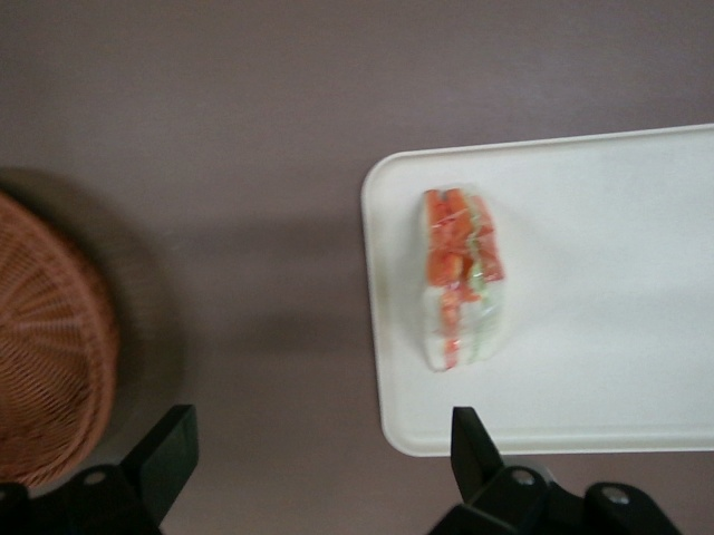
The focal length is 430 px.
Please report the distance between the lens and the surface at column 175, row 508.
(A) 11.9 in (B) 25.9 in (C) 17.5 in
(C)
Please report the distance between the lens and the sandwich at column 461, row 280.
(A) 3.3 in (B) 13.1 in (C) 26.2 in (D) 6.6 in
(B)
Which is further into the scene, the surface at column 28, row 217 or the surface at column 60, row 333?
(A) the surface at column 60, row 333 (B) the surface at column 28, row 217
(A)
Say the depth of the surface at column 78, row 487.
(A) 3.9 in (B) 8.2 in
(A)
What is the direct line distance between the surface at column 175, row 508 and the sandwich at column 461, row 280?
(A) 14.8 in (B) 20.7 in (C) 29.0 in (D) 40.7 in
(A)
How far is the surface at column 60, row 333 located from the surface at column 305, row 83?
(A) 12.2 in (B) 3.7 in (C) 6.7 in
(A)
